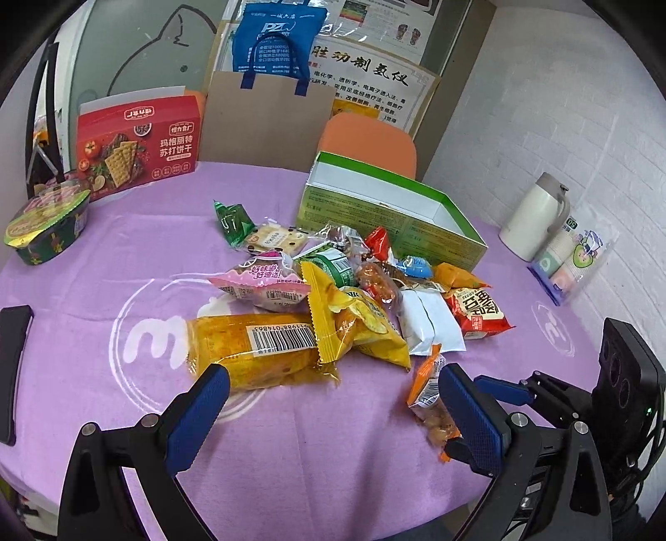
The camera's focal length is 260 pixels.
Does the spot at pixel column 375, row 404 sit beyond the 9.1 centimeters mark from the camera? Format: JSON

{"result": true}

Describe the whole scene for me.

A table covered with a purple cloth holds a pile of colourful packaged snacks next to an open green box. A red box, a paper bag and a white jug stand towards the back, near a white brick wall. Two black grippers with blue pads reach in from the bottom of the view.

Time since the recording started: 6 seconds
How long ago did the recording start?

The recording started 6 seconds ago.

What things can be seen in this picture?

There are packaged snacks, an open green box, a red box, a paper bag, a blue bag, a white jug, a bowl-shaped tub, a phone-like black object and two black grippers around a purple-covered table.

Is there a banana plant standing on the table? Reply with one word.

No

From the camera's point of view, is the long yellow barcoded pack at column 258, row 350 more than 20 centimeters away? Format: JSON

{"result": false}

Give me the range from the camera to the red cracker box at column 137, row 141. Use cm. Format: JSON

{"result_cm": 26.7}

